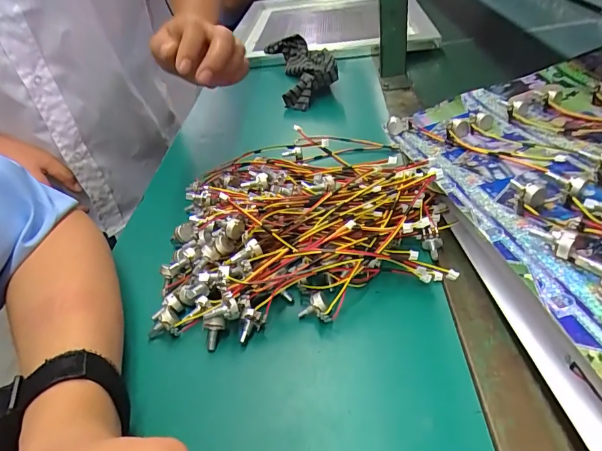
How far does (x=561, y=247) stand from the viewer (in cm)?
23.3

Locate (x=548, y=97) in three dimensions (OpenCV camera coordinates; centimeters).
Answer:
(22.1, -11.4, 37.2)

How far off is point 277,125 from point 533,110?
415mm

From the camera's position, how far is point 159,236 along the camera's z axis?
689mm

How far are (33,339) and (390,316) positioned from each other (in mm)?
248

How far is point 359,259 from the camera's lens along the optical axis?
0.306 metres

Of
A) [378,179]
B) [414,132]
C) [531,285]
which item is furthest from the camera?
[414,132]

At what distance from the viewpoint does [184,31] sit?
1.174 feet

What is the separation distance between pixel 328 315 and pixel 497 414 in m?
0.122

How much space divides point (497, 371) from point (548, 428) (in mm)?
40

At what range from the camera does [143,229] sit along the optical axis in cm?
69.1

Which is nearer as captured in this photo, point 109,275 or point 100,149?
point 109,275

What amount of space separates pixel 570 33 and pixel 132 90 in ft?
2.843

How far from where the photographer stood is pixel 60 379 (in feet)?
0.719

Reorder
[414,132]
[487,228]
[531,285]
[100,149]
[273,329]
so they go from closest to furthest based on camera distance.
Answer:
[531,285] → [487,228] → [273,329] → [414,132] → [100,149]

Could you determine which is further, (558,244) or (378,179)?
(378,179)

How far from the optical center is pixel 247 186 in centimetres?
38.4

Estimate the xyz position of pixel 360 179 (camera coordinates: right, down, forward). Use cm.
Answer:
(5.2, -4.1, 36.4)

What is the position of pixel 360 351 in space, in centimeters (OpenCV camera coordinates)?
(4.1, 8.8, 29.2)

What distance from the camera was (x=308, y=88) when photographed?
0.623m

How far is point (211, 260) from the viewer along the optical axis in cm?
33.2

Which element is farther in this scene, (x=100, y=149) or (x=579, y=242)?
(x=100, y=149)
